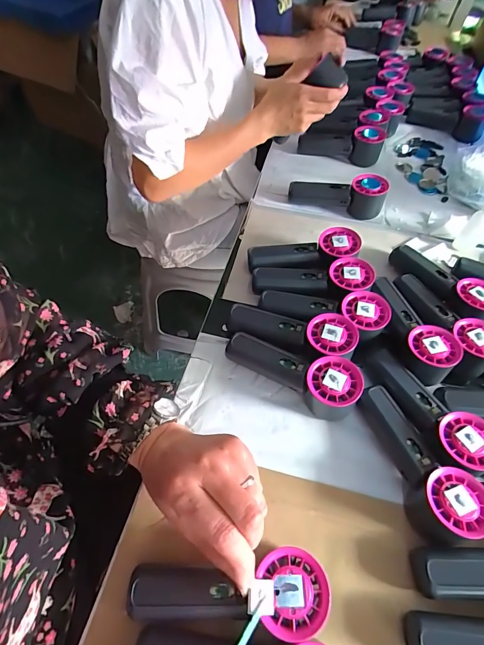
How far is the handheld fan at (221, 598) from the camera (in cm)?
28.6
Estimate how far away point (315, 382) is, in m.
0.378
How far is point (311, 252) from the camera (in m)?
0.471
